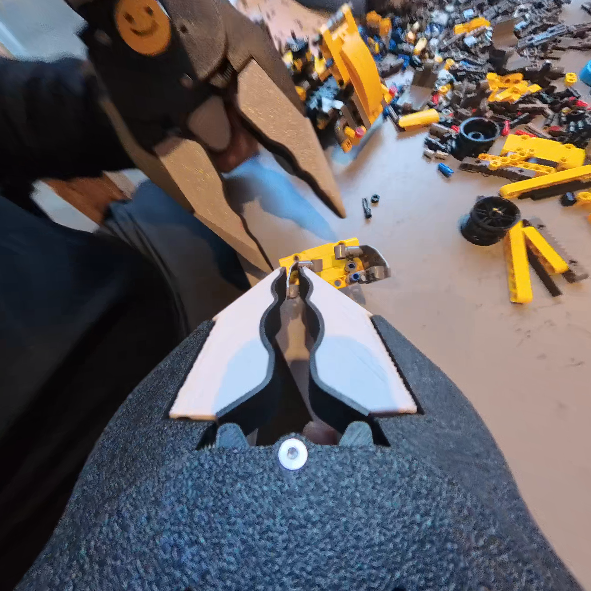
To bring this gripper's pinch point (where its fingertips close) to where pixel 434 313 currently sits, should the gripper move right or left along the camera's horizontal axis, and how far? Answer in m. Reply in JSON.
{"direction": "right", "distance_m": 0.098}

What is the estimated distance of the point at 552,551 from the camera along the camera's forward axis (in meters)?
0.04

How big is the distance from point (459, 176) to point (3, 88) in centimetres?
39.8

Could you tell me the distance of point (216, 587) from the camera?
0.04 metres

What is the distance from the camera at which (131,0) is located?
0.405ft

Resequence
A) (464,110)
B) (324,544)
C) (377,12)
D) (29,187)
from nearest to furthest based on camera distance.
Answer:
(324,544), (464,110), (29,187), (377,12)

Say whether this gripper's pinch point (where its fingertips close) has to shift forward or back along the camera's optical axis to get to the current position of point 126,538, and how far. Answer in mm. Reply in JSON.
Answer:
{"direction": "back", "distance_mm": 112}

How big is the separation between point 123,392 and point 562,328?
32.3 centimetres

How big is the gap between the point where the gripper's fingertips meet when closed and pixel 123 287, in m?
0.18

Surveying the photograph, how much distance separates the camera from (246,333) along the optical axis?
3.48 inches

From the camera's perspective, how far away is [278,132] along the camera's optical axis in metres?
0.15

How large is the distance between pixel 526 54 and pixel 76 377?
0.51 metres

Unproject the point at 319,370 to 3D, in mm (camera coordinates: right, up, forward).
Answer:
(7, -23, 75)

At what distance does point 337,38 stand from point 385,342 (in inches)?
9.49

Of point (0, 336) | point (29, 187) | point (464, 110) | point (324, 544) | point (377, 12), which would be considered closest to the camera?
point (324, 544)

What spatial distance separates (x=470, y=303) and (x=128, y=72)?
249 mm

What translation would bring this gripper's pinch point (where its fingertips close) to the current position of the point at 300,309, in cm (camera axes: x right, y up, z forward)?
(0.5, -2.5, 3.7)

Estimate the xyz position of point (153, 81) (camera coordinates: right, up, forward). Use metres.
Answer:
(-0.076, 0.115, 0.133)

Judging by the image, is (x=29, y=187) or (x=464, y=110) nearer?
(x=464, y=110)

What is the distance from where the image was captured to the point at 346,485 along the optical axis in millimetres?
47

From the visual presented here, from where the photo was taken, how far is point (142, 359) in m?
0.22

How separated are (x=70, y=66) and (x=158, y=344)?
0.25m

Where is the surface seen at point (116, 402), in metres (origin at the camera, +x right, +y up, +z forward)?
(-0.144, -0.086, 0.200)

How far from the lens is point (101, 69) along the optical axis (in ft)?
0.43

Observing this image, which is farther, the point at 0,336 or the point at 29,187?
the point at 29,187

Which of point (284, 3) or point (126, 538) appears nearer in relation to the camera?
point (126, 538)

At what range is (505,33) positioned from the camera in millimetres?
255
